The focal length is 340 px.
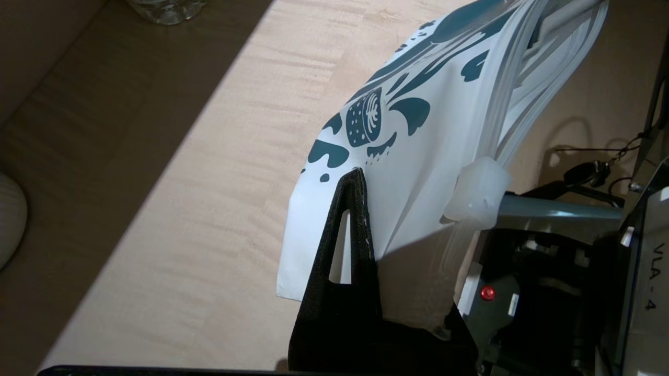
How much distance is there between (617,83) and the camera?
109.4cm

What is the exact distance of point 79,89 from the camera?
27.2 cm

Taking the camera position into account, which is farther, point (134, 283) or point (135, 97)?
point (135, 97)

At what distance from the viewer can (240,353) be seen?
0.187 m

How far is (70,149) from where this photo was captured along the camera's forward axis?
25.3 cm

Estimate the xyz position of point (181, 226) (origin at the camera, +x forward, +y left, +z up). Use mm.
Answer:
(219, 98, -21)

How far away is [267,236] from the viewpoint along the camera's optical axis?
0.210 metres

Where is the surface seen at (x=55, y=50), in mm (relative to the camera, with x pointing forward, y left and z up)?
(281, 232, 120)

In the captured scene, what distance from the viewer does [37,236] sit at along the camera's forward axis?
22.9 cm

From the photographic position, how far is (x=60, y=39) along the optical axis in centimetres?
28.1

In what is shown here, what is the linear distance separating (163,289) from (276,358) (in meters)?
0.082

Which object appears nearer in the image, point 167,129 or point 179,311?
point 179,311

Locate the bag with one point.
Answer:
(418,130)

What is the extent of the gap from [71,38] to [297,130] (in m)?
0.225

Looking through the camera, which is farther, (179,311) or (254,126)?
(254,126)

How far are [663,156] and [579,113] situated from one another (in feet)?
2.922

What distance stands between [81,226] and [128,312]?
73mm

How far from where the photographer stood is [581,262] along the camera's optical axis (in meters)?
0.711
